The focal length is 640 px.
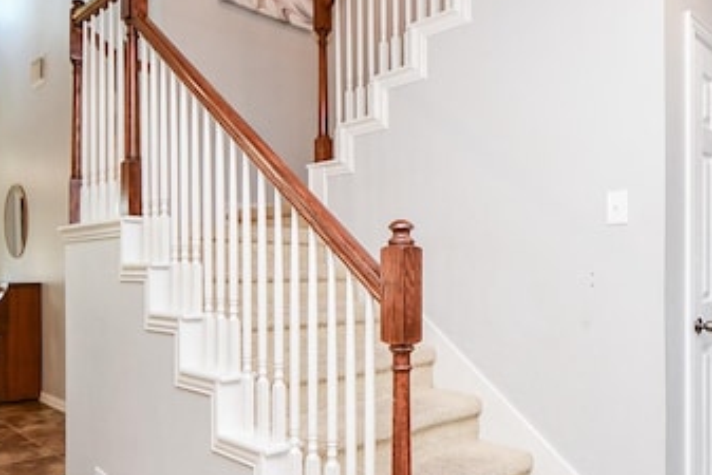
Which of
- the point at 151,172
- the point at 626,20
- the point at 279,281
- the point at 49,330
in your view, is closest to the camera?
the point at 279,281

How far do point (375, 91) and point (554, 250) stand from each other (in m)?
1.31

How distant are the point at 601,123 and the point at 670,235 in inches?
20.1

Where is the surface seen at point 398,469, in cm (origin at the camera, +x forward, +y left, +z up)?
(167, -12, -62)

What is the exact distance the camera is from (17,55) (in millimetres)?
6792

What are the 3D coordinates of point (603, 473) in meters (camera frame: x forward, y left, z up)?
(2.40, -0.97, -0.93)

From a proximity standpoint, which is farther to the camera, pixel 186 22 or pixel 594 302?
pixel 186 22

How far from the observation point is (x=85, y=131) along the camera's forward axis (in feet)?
11.2

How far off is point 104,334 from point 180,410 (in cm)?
77

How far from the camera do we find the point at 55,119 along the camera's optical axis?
592 centimetres

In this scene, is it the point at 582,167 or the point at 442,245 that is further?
the point at 442,245

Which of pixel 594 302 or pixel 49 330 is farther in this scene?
pixel 49 330

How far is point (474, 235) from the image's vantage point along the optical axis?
292cm

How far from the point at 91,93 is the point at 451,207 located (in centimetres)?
187

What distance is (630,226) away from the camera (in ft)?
7.72

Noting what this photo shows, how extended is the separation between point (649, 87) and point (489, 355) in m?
1.29

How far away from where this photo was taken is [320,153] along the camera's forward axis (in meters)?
3.84

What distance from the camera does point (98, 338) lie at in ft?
10.2

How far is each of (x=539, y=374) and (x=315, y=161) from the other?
1.88 meters

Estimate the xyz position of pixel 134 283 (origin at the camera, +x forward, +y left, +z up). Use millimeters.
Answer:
(2855, 944, -208)

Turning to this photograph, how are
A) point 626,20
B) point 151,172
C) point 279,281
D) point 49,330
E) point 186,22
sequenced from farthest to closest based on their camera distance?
point 49,330
point 186,22
point 151,172
point 626,20
point 279,281

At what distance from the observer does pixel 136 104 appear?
2990 mm

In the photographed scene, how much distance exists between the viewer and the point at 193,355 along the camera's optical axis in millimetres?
2483
